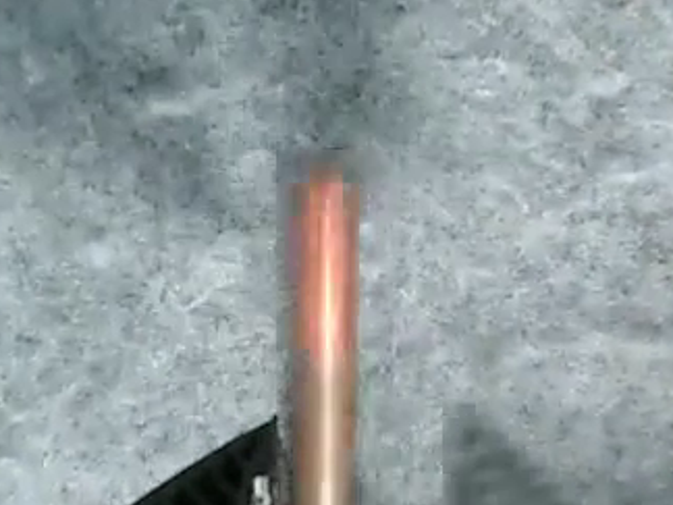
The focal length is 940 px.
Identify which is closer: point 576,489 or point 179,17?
point 179,17

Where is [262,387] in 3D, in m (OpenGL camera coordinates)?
(-0.013, -0.023, -0.159)

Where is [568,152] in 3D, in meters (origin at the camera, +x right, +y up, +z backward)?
(0.038, 0.016, -0.158)

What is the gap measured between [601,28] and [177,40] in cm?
6.7

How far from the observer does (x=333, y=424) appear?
157 millimetres

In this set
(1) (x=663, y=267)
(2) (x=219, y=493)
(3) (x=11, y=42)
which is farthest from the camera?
(1) (x=663, y=267)

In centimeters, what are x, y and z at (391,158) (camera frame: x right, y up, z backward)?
(0.9, 1.5, -15.3)

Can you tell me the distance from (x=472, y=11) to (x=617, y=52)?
2.5 centimetres

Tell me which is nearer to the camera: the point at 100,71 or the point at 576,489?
the point at 100,71

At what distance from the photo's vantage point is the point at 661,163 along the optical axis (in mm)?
162

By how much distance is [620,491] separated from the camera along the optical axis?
177 mm

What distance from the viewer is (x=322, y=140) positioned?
0.493ft

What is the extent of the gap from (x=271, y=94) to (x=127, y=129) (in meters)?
0.02

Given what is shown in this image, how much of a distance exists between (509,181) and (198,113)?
0.05 metres

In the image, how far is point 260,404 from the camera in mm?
159

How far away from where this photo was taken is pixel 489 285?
0.16 m

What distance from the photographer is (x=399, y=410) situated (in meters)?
0.16

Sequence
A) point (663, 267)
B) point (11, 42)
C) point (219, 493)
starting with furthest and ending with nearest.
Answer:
point (663, 267) > point (11, 42) > point (219, 493)

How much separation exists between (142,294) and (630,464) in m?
0.10

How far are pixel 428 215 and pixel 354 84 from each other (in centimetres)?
2.5

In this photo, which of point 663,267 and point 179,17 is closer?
point 179,17

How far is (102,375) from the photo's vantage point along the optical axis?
153mm

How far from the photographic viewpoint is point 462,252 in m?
0.16
